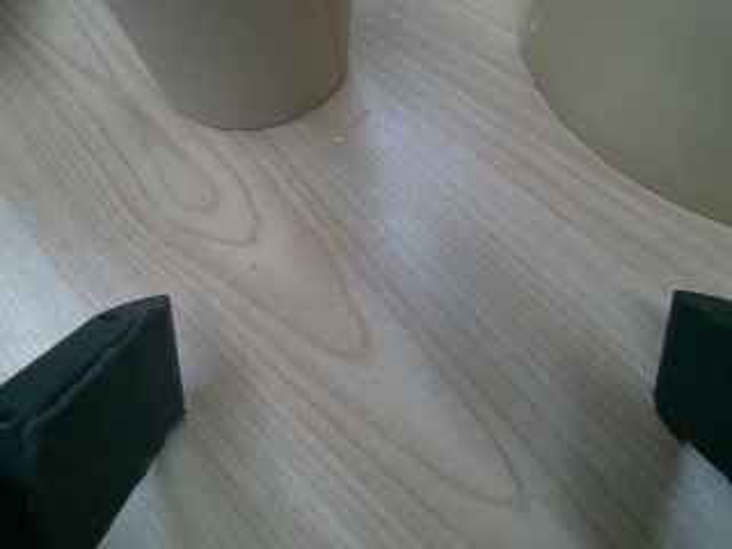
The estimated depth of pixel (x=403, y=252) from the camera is 11.1 cm.
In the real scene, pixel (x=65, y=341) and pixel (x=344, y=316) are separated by 5.1 cm, point to point.
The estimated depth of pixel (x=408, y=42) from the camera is 14.3 cm.
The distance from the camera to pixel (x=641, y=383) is 9.6 cm.
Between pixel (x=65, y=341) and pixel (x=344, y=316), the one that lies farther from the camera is pixel (x=344, y=316).
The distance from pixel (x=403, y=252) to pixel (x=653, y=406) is 5.8 cm.
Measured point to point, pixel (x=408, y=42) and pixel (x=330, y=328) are 9.0 cm apart.
